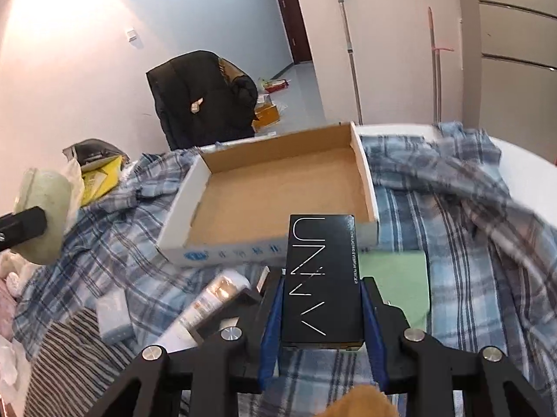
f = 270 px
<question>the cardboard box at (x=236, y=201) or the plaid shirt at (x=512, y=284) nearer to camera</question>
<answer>The plaid shirt</answer>
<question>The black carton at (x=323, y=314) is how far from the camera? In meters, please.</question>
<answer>0.105 m</answer>
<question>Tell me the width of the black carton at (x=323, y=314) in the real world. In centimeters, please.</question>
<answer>3.2 cm</answer>
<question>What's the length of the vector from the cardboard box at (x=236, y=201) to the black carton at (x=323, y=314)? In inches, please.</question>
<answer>10.7 in</answer>
